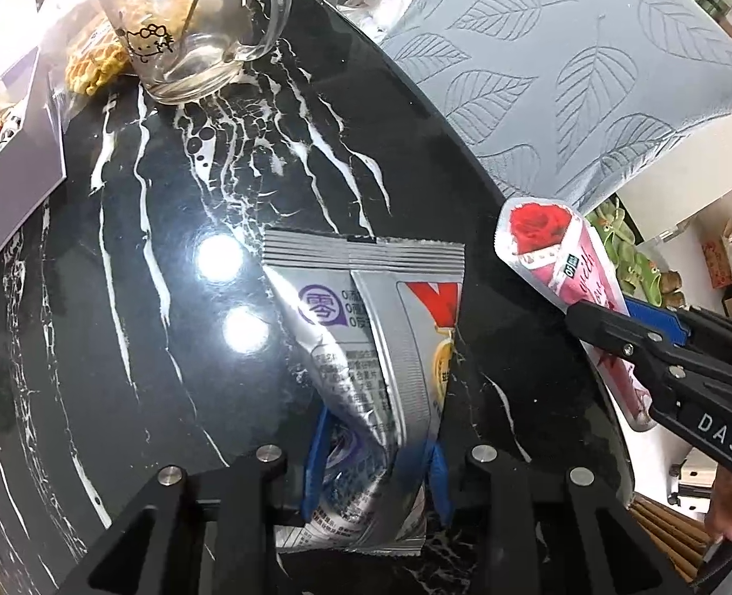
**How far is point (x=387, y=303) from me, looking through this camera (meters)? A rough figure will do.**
roughly 0.09 m

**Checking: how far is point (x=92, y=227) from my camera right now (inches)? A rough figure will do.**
roughly 5 in

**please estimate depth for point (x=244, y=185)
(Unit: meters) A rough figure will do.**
roughly 0.15 m

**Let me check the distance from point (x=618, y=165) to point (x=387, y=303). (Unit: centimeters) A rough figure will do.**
roughly 33 cm

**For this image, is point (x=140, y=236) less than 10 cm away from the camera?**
no

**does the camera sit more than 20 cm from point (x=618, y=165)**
yes

